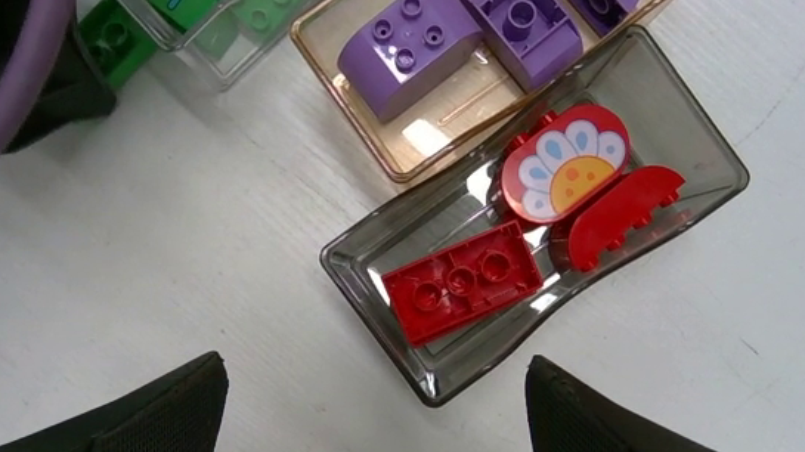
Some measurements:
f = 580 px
<question>So that the arms' paths don't cross, which object should the left-hand arm in the image handle, the red arch @ column 619, row 213 or the flat red brick @ column 460, row 285? Answer in JSON.</question>
<answer>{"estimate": "the flat red brick"}</answer>
<question>Spin the picture half a turn in its own plane. Which side of the red arch @ column 619, row 213 is the flat red brick @ column 460, row 285 on then, right or left? Answer in JSON.</question>
<answer>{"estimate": "right"}</answer>
<question>Scanned at equal distance, which of the smoky grey bin @ column 412, row 359 or the red arch @ column 619, row 213 would fill more pixels of a time-of-flight sensor's image? Answer in JSON.</question>
<answer>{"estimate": "the smoky grey bin"}</answer>
